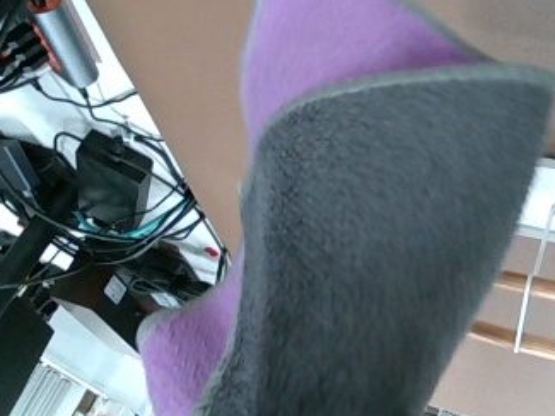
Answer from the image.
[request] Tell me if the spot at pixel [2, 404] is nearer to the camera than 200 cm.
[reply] Yes.
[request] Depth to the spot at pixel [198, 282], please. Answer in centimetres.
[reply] 107.5 cm.
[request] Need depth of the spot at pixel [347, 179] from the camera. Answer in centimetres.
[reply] 14.8 cm.
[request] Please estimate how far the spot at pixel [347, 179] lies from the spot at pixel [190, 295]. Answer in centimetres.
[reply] 93.1 cm.
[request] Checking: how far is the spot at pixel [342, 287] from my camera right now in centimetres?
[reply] 14.3 cm.
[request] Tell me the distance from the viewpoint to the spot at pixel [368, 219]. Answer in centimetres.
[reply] 14.5 cm.
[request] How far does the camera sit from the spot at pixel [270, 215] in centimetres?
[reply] 15.3 cm.
